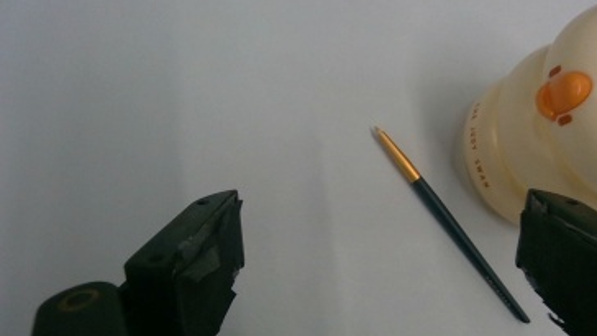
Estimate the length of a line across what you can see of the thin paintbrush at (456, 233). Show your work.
Actual size ≈ 15.0 cm
Edge pixels: (375, 128), (526, 322)
Apparent size = sqrt((526 - 375)^2 + (322 - 128)^2) = 246 px
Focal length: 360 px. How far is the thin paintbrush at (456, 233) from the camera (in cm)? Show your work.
Distance from the camera = focal length * actual size / apparent size = 360 * 15.0 / 246 = 22.0 cm
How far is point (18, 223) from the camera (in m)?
0.164
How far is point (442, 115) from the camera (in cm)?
23.5
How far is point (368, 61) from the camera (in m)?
0.229
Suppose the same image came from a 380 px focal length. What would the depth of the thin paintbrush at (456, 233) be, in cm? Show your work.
Distance from the camera = focal length * actual size / apparent size = 380 * 15.0 / 246 = 23.2 cm
